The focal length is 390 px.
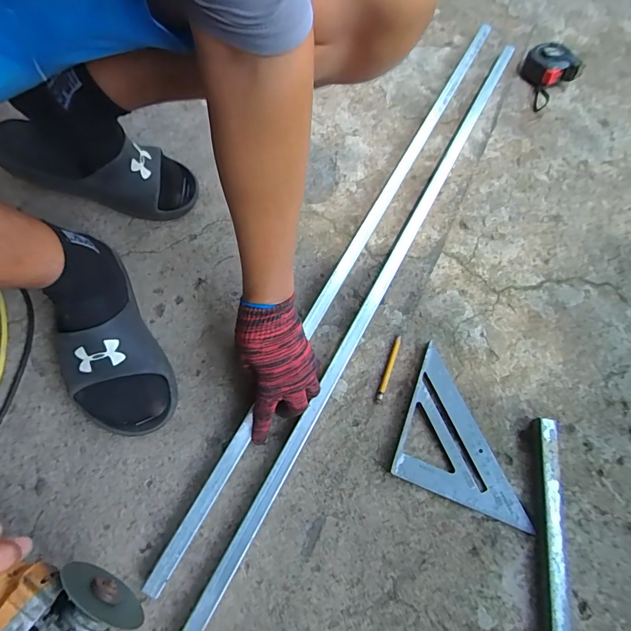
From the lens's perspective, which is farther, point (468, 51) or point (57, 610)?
point (468, 51)

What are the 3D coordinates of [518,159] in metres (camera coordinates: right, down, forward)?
(0.348, -0.269, 0.663)

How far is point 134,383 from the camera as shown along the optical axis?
18.27 inches

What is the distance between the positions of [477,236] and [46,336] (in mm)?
639

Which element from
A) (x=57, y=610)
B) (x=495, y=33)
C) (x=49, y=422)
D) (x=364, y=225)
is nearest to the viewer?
(x=57, y=610)

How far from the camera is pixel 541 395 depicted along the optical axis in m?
0.515

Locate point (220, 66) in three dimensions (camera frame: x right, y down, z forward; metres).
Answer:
(-0.069, -0.181, 0.281)

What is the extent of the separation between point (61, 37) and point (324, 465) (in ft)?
1.685

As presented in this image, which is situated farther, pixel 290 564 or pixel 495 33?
pixel 495 33

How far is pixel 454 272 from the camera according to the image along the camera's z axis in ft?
1.899

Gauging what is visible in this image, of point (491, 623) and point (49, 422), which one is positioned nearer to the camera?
point (491, 623)

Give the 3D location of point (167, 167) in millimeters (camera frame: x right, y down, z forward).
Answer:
(-229, -229, 597)

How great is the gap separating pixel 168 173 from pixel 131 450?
40.2 centimetres

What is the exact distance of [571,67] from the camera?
27.02 inches

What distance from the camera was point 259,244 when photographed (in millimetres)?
377

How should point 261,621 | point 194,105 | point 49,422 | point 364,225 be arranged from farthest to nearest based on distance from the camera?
point 194,105 → point 364,225 → point 49,422 → point 261,621

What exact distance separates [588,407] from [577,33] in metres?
0.747

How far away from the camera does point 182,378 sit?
19.99 inches

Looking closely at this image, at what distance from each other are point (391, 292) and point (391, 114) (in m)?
0.349

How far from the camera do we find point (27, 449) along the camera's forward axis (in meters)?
0.469

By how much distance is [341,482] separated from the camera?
46.8 centimetres

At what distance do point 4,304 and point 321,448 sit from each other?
0.474 metres

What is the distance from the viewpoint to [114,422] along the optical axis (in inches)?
18.34
